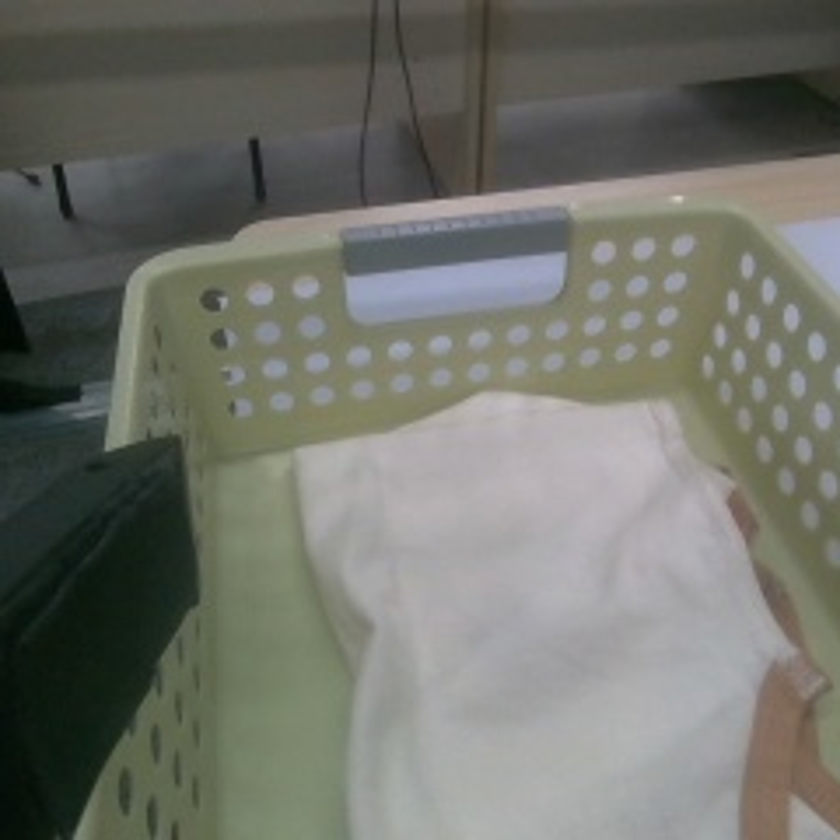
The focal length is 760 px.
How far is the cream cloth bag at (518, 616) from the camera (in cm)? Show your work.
True span ≈ 14.3 cm
Edges: (330, 616), (796, 616)
Span in pixels = 796 - 330 = 466 px
Depth = focal length · true span / span in pixels = 760 · 14.3 / 466 = 23.3 cm
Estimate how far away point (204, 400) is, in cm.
26.7
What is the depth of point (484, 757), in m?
0.202
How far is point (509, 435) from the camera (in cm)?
27.7
